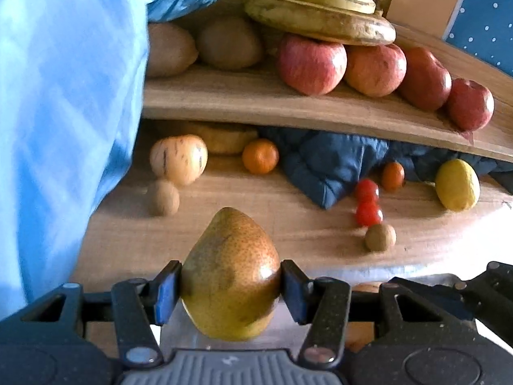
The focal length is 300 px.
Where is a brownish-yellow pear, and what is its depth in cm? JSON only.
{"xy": [231, 271], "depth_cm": 12.2}
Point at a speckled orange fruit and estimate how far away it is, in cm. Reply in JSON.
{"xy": [260, 156], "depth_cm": 26.5}
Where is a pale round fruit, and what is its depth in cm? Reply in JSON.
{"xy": [457, 182], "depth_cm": 25.7}
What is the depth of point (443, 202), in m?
0.28
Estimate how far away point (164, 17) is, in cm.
21.5
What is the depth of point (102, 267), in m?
0.21
